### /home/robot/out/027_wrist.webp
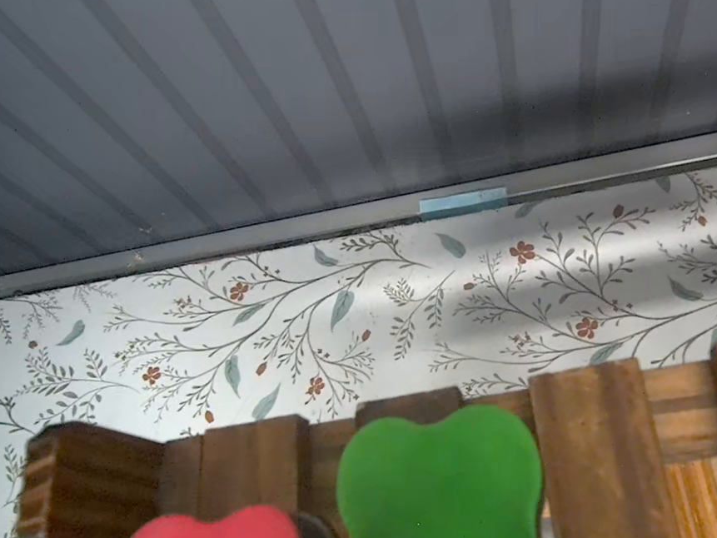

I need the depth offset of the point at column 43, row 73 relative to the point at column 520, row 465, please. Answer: 31.9 centimeters
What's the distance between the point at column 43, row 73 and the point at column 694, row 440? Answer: 43.1 centimeters
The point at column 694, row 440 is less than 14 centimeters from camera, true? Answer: yes
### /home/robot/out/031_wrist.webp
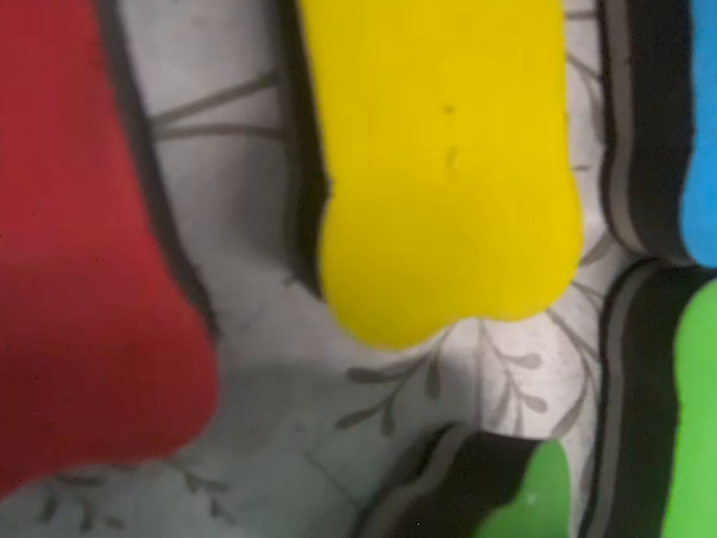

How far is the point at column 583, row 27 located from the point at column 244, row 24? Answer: 5.4 centimeters
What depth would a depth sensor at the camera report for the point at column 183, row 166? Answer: 8.1 centimeters
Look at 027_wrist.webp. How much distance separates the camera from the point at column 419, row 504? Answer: 9.5 centimeters
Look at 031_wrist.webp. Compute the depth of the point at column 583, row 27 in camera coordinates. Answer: 9.2 centimeters
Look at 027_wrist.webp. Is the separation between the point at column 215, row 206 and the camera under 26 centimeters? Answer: no
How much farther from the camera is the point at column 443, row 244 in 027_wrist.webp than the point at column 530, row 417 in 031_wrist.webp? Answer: 34.5 centimeters
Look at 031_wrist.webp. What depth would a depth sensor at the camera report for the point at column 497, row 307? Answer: 7.6 centimeters
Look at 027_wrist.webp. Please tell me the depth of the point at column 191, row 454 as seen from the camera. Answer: 14.1 centimeters
